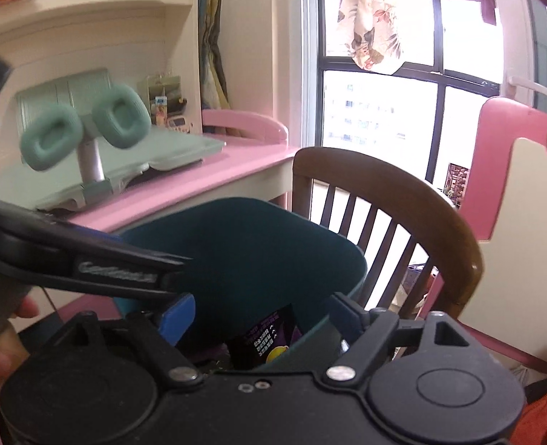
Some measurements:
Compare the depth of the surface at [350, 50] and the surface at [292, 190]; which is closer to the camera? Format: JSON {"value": "surface at [292, 190]"}
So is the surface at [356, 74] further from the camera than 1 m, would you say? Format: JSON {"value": true}
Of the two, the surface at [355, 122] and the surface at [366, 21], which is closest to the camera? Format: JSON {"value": "surface at [366, 21]"}
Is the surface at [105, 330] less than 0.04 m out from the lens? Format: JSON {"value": false}
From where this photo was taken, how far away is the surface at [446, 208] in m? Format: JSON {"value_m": 0.27}
